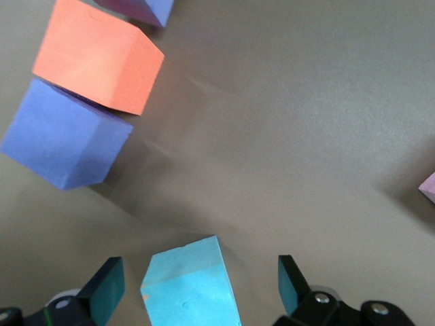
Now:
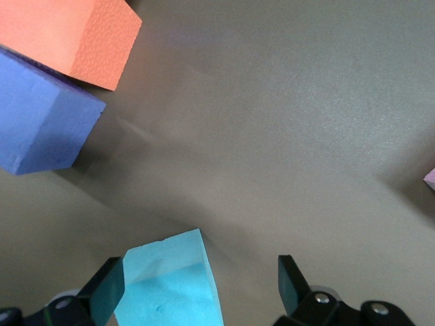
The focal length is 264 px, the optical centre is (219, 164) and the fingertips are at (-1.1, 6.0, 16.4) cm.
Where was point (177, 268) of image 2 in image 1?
[197, 271]
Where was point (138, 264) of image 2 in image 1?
[164, 267]
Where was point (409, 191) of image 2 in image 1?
[406, 199]
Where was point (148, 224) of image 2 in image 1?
[171, 232]
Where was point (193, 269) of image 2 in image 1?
[211, 271]
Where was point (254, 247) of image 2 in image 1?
[266, 252]
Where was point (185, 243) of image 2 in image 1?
[203, 248]
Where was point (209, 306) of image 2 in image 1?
[227, 304]
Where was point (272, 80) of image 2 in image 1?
[278, 103]
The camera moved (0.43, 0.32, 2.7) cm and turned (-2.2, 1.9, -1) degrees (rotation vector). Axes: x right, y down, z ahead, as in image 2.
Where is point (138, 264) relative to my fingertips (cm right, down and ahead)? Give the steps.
Same point in image 1: (164, 267)
Lens distortion: small
With the camera's turn undone = (164, 267) rotated by (2.2, -1.9, 1) degrees = (154, 255)
Parallax in x = 154 - 138 = 16 px
Pixels from centre = 154 - 219 = -65 px
Depth = (focal length × move right - pixels from centre × move ahead) / parallax = (264 × 0.43 - (-65) × 2.7) / 16 = (113.52 - (-175.5)) / 16 = 289.02 / 16 = 18.1 cm
Right of the camera ≈ -5.6 cm
Down from the camera ≈ 7.0 cm
From the fingertips = (right, down, depth) - fingertips = (-5.6, 7.0, 18.1) - (-1.1, 6.0, 16.4) = (-4.5, 1.0, 1.7) cm
Between the fingers? no
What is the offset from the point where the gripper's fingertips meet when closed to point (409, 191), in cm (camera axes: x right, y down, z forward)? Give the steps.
Same point in image 1: (406, 199)
Lens distortion: small
With the camera's turn undone = (406, 199) rotated by (2.2, -1.9, 1) degrees = (392, 191)
Parallax in x = 392 - 409 = -17 px
Pixels from centre = 392 - 219 = 173 px
Depth = (focal length × move right - pixels from centre × move ahead) / parallax = (264 × 0.43 - 173 × 2.7) / (-17) = (113.52 - 467.1) / (-17) = -353.58 / (-17) = 20.8 cm
Right of the camera ≈ 15.2 cm
Down from the camera ≈ 2.2 cm
From the fingertips = (right, down, depth) - fingertips = (15.2, 2.2, 20.8) - (-1.1, 6.0, 16.4) = (16.3, -3.8, 4.4) cm
Between the fingers? no
